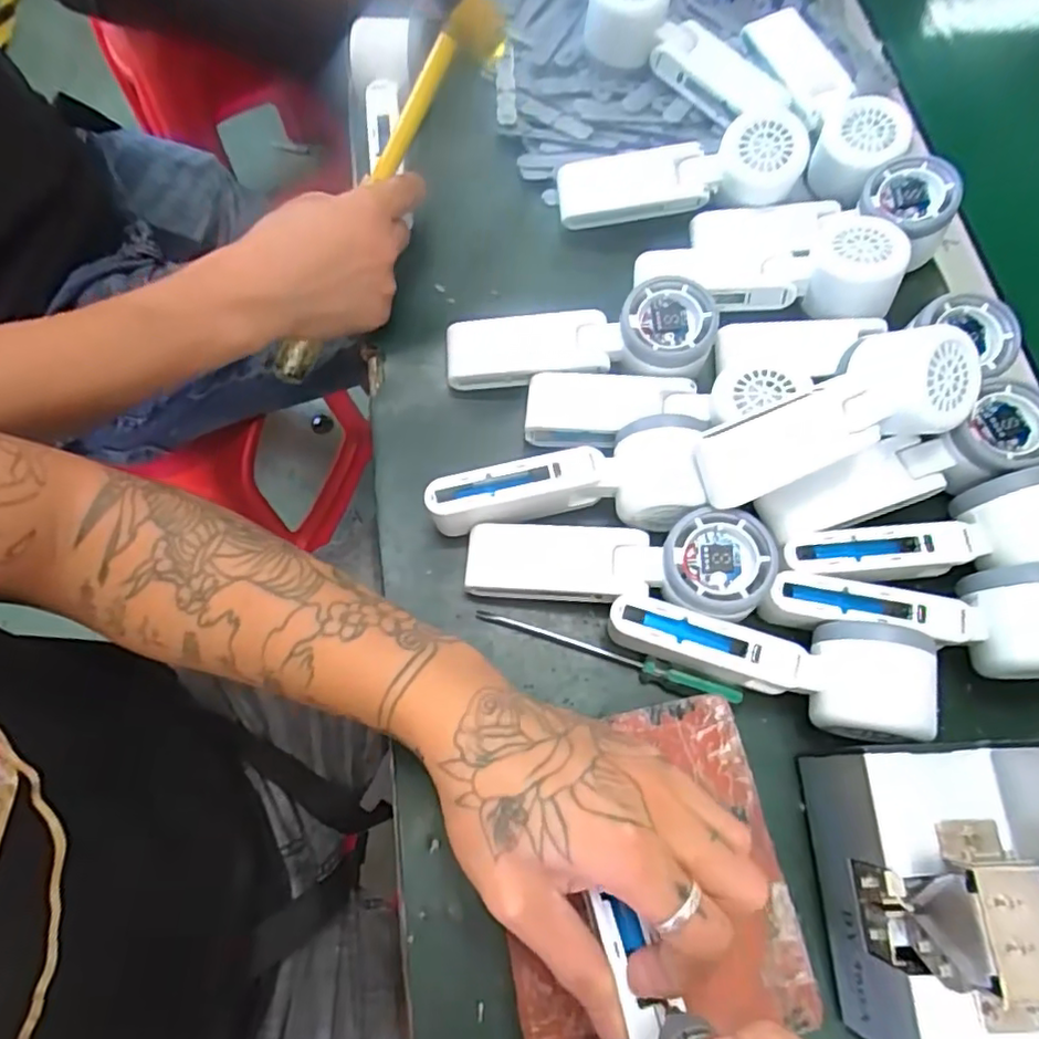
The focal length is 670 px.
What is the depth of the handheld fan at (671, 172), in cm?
46.9
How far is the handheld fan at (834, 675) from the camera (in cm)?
35.6
